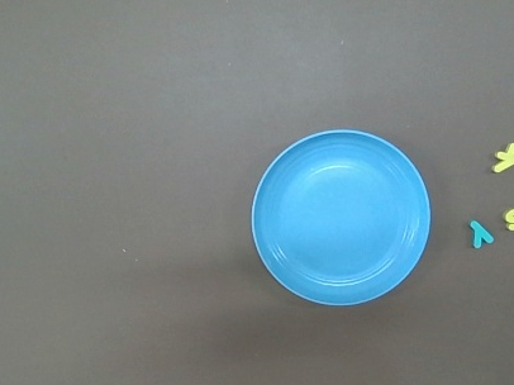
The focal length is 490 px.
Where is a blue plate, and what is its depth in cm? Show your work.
Position in the image: (341, 208)
Opposite edges: (252, 217), (429, 217)
Span in the image = 429 - 252 = 177 px
Actual span ≈ 19.6 cm
Depth = focal length × actual span / span in the image = 490 × 19.6 / 177 = 54.3 cm
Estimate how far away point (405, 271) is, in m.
0.552
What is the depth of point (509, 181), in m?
0.557
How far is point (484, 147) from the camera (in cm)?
55.0
